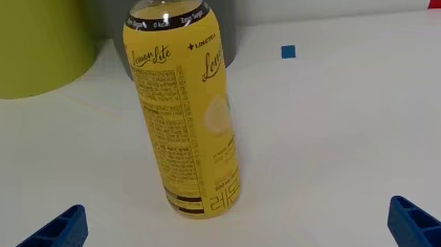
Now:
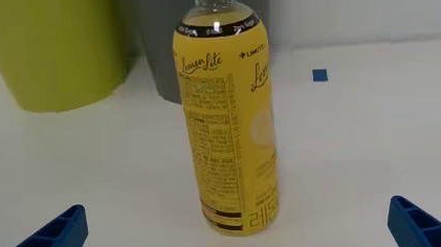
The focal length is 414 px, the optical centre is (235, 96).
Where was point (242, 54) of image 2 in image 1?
[191, 46]
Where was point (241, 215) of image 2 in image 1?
[201, 199]
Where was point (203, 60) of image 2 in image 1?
[152, 53]
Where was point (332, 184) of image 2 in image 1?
[294, 164]
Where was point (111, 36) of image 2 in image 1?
[75, 18]
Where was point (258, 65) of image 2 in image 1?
[208, 55]
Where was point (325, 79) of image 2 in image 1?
[293, 55]
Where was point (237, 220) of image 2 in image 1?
[198, 204]
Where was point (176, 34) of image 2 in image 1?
[125, 26]
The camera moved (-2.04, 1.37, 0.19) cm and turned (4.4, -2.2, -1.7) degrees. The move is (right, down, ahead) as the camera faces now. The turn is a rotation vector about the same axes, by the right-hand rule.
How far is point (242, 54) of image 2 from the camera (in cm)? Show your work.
Match in image 1: (191, 46)
Lens distortion: small
Corrected for the turn = (191, 46) rotated by (-4.4, 2.2, 1.7) degrees = (208, 77)
Parallax in x = 208 - 242 = -34 px
Pixels from centre = 208 - 235 = -27 px
Depth = (focal length * move right - pixels from centre * move ahead) / parallax = (414 * (-2.04) - (-27) * 0.19) / (-34) = (-844.56 - (-5.13)) / (-34) = -839.43 / (-34) = 24.7 cm
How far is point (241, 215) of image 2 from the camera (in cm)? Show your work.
Match in image 1: (201, 199)
Lens distortion: small
Corrected for the turn = (201, 199) rotated by (-4.4, 2.2, 1.7) degrees = (213, 232)
Parallax in x = 213 - 241 = -28 px
Pixels from centre = 213 - 235 = -22 px
Depth = (focal length * move right - pixels from centre * move ahead) / parallax = (414 * (-2.04) - (-22) * 0.19) / (-28) = (-844.56 - (-4.18)) / (-28) = -840.38 / (-28) = 30.0 cm
